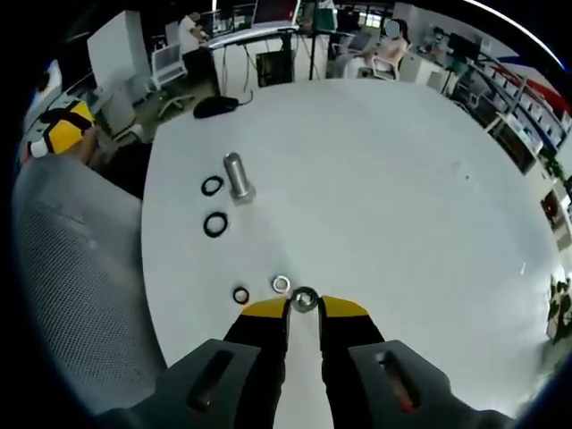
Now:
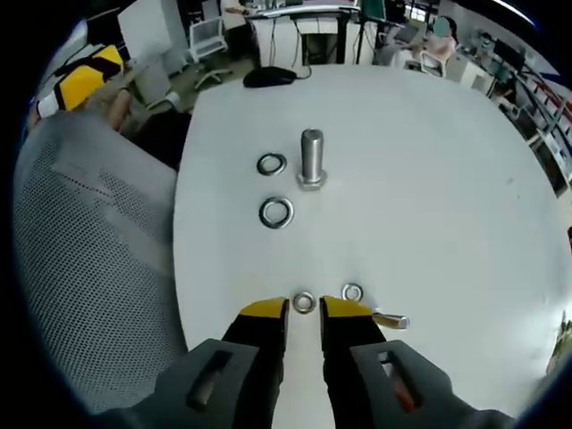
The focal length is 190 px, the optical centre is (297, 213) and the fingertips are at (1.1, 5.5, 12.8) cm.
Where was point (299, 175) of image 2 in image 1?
[232, 192]
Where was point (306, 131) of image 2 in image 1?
[225, 156]
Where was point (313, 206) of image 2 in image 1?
[245, 216]
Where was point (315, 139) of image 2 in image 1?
[233, 162]
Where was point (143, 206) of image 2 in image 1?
[115, 229]
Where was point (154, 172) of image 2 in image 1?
[122, 202]
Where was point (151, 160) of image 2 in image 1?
[119, 191]
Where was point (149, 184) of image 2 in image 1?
[119, 212]
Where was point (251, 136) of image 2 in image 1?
[199, 162]
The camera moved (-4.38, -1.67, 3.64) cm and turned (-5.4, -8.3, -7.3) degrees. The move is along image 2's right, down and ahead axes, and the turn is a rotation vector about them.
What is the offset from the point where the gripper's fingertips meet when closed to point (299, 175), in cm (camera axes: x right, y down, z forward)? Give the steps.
Match in image 1: (232, 192)
Lens distortion: too large to triangulate
Depth ≈ 19.3 cm
Right of the camera = (x - centre x) × depth / focal length = (299 - 297) × 19.3 / 190 = 0.2 cm
Down from the camera = (y - centre y) × depth / focal length = (175 - 213) × 19.3 / 190 = -3.9 cm
Offset = (right, down, depth) - fingertips = (0.2, -3.9, 19.3) - (1.1, 5.5, 12.8) = (-0.9, -9.4, 6.5) cm
Would the fingertips close on that exact spot? no
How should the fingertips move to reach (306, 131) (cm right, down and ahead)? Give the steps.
Match in image 1: (225, 156)
Lens distortion: too large to triangulate
Depth ≈ 14.6 cm
Right of the camera ≈ 0.7 cm
Down from the camera ≈ -6.8 cm
Offset = (right, down, depth) - fingertips = (0.7, -6.8, 14.6) - (1.1, 5.5, 12.8) = (-0.4, -12.3, 1.8) cm
Would the fingertips close on that exact spot? no
